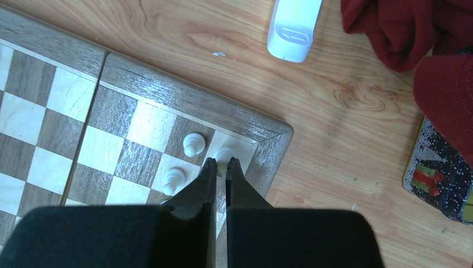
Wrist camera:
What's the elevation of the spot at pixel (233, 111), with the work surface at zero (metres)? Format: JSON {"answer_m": 0.026}
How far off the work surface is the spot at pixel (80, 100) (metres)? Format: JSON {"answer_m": 0.026}
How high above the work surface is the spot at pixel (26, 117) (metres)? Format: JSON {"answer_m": 0.026}
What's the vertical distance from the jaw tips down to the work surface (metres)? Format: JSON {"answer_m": 0.055}
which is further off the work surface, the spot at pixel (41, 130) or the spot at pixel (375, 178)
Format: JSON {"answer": "spot at pixel (41, 130)"}
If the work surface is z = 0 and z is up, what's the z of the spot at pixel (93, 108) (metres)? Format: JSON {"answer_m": 0.026}
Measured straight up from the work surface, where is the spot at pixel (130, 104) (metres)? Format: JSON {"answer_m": 0.026}
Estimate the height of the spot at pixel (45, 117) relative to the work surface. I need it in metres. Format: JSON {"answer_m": 0.026}
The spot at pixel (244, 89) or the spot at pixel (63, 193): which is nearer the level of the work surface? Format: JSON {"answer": "spot at pixel (244, 89)"}
